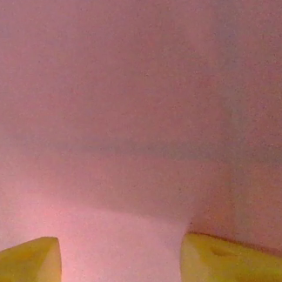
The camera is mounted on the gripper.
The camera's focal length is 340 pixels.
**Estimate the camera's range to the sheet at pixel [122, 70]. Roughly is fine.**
Approximately 8cm

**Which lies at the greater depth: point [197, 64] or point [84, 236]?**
Point [84, 236]

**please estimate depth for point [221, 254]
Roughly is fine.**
Approximately 8cm

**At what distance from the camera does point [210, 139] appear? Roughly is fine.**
Approximately 8cm

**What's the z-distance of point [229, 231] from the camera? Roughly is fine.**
Approximately 9cm

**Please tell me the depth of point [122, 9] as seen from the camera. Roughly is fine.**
Approximately 8cm

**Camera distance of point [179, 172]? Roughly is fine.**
Approximately 9cm

